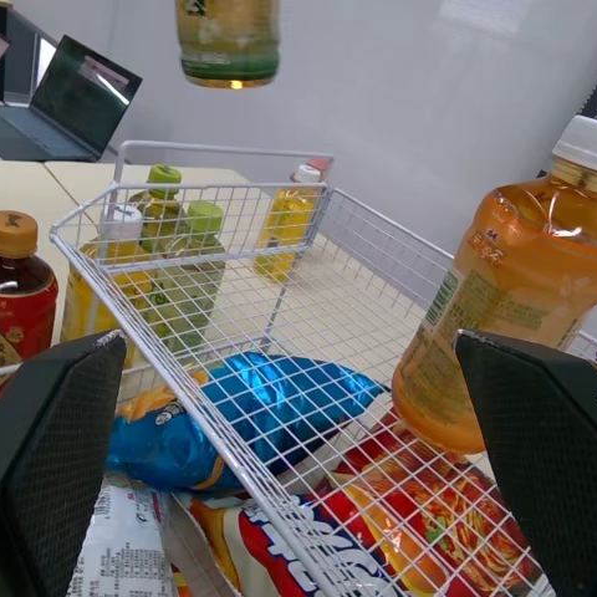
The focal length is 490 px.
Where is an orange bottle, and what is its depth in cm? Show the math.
Pixel: (545, 249)
Opposite edges: (465, 235), (583, 322)
Span in pixels = sqrt((583 - 465)^2 + (322 - 235)^2) = 147 px
Actual span: about 6.0 cm
Distance from the camera = focal length * actual span / span in pixels = 490 * 6.0 / 147 = 20.0 cm
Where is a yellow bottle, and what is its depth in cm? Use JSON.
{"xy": [287, 214], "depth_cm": 58.4}
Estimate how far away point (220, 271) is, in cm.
40.5
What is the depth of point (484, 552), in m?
0.251
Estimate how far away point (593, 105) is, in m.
0.634
